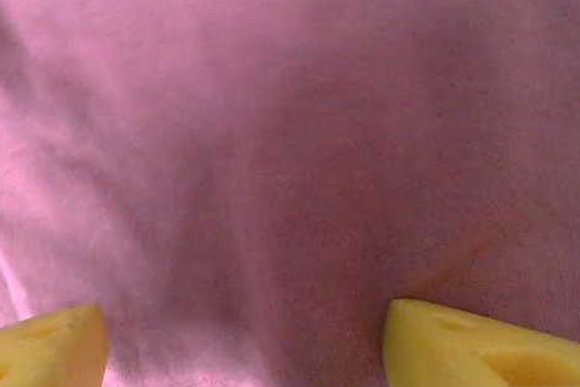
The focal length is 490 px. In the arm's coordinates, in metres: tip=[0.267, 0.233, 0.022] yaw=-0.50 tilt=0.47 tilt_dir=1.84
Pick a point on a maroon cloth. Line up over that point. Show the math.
Maroon cloth: pixel (238, 94)
Going straight down, the gripper lands at: (251, 318)
Error right in the picture ≈ -0.003 m
Error up in the picture ≈ 0.044 m
Picture right, in the arm's axes = (cos(yaw), sin(yaw)) = (cos(-0.50), sin(-0.50)) = (0.878, -0.479)
Picture up, in the arm's axes = (-sin(yaw), cos(yaw)) = (0.479, 0.878)
Move = error right × picture right + error up × picture up = -0.003 × (0.878, -0.479) + 0.044 × (0.479, 0.878) = (0.018, 0.040) m
Goal = tip + move = (0.267, 0.233) + (0.018, 0.040) = (0.285, 0.273) m
Length of the move = √(0.018² + 0.040²) = 0.044 m
Lined up before the move (within 0.02 m)? 0.044 ≥ 0.02, so no
